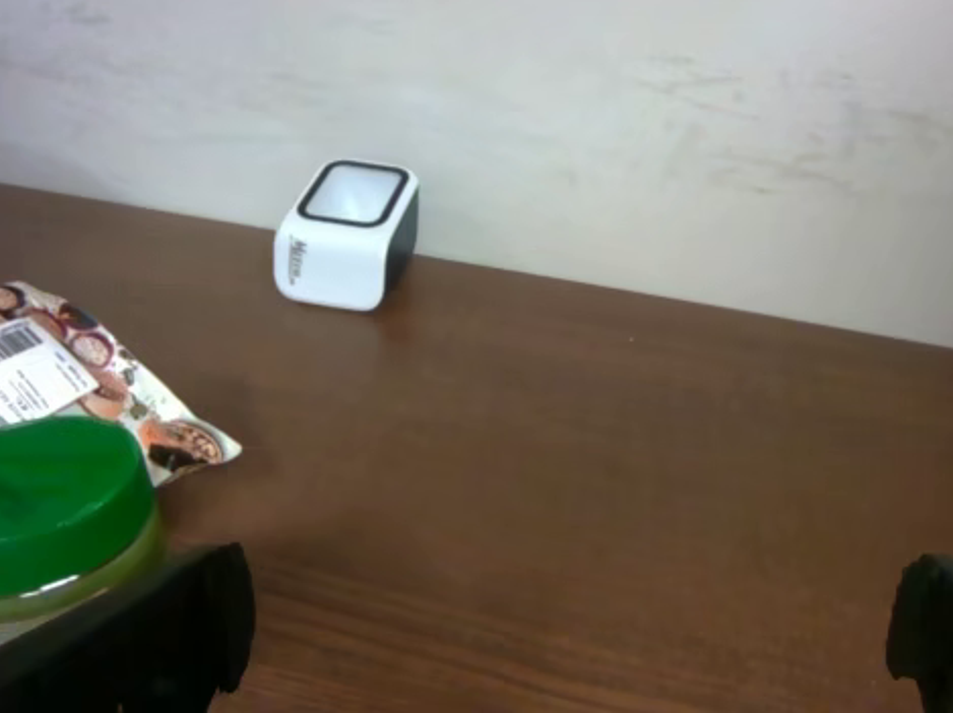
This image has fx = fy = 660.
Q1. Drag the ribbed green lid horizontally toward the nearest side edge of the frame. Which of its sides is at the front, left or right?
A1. left

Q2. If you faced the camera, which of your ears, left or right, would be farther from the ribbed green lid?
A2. left

